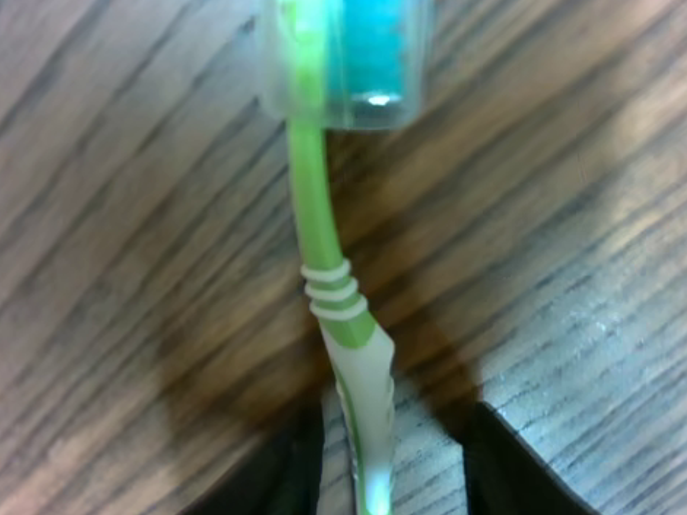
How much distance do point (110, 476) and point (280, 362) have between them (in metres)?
0.05

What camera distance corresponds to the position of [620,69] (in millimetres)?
76

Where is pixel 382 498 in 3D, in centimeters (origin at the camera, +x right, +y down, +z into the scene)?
(0.8, 5.1, 9.9)

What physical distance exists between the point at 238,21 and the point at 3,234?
5.7 centimetres

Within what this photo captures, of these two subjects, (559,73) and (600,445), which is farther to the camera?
(600,445)

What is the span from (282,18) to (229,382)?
68 millimetres

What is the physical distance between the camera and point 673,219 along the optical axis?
8.2 centimetres

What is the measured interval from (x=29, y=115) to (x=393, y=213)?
0.06 meters

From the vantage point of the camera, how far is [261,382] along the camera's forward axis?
0.316 ft

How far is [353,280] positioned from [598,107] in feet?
0.17

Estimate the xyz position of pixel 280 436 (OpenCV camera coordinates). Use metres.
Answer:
(-0.010, 0.029, 0.078)

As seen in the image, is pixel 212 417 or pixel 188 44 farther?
pixel 212 417

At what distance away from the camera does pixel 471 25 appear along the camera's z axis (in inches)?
2.97

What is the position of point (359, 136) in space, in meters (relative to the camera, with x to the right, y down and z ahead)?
(0.003, -0.021, 0.081)

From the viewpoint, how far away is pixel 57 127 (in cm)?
8.4

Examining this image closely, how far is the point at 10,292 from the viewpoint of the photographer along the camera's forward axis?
0.306 ft

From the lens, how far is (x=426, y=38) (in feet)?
0.25

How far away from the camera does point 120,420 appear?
0.10 metres

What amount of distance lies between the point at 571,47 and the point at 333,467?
0.09 m

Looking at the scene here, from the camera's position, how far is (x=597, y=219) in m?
0.08
